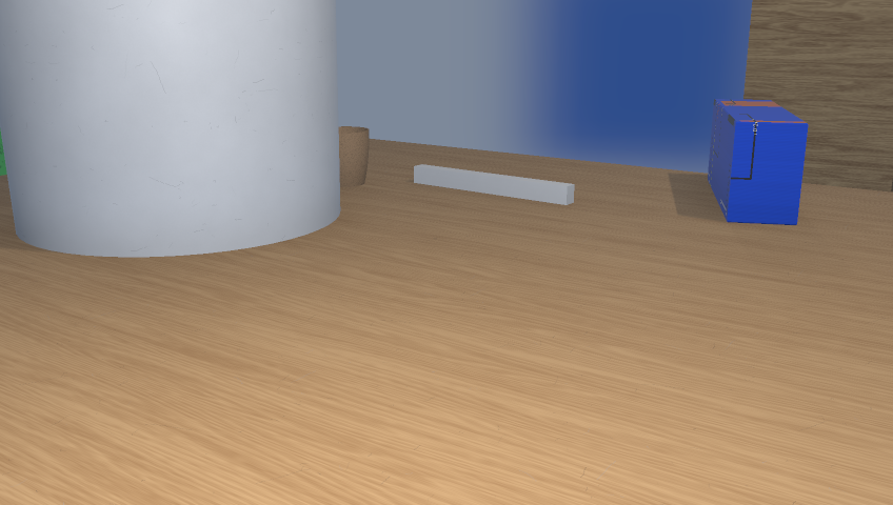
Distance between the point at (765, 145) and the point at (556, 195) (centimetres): 17.6 cm
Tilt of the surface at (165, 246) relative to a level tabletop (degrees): 89°
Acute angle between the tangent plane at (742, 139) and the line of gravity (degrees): 0°
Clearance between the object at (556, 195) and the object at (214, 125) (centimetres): 10.4 cm
